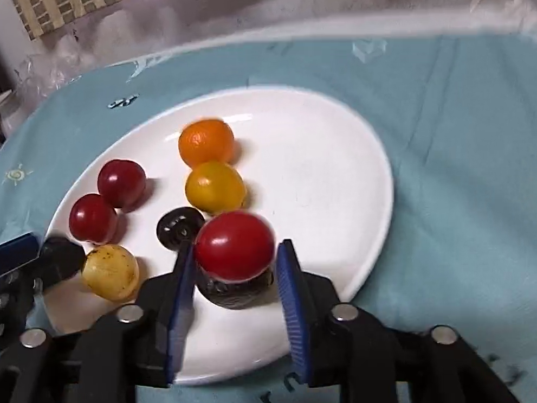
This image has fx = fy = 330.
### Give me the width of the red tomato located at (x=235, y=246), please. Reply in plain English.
The real width of the red tomato located at (x=235, y=246) is roughly 3.0cm.

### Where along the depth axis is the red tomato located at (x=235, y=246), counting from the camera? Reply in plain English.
From the viewpoint of this photo, the red tomato located at (x=235, y=246) is 11.9cm away.

